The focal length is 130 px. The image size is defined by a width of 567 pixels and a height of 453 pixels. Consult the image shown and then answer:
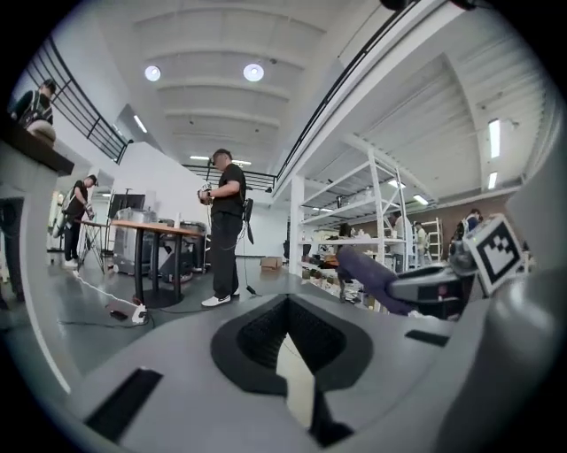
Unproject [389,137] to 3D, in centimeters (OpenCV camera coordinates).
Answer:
(199.6, -173.9, 188.2)

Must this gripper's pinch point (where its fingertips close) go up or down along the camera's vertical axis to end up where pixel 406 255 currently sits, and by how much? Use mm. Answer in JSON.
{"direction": "down", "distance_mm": 271}

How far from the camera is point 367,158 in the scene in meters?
2.62

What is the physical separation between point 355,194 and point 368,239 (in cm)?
121.1

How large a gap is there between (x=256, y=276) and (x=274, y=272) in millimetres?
547

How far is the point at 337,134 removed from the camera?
1807mm

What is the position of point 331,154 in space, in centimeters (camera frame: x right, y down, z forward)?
(102.2, -161.8, 262.9)

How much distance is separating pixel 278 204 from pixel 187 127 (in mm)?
5869

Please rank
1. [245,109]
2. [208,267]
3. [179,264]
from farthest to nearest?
[245,109]
[208,267]
[179,264]

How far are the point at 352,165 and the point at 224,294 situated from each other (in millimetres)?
3670

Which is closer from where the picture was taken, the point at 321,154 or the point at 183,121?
the point at 321,154

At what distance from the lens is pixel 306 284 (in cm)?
216.0

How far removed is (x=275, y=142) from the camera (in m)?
6.10

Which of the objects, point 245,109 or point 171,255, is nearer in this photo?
point 171,255

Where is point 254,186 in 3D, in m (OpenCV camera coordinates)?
(-1.341, -1.853, 5.693)

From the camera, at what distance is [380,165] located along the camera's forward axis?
54.16 inches

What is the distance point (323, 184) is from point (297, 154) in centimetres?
146.1

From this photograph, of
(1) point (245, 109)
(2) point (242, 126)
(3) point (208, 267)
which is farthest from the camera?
(2) point (242, 126)

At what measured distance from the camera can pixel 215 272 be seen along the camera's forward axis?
1.24 metres

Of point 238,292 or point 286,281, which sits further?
point 286,281

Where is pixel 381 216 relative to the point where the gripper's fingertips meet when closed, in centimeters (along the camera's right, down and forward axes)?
(92.3, -16.7, 102.1)

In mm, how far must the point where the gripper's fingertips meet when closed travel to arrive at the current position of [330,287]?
2376

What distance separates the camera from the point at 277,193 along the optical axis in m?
4.78

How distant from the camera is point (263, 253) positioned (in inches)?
240.95

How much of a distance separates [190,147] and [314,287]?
8916mm

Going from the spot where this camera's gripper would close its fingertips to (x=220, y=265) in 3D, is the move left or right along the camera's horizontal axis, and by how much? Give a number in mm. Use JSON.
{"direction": "left", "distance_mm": 656}

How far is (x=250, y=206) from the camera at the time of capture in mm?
1465
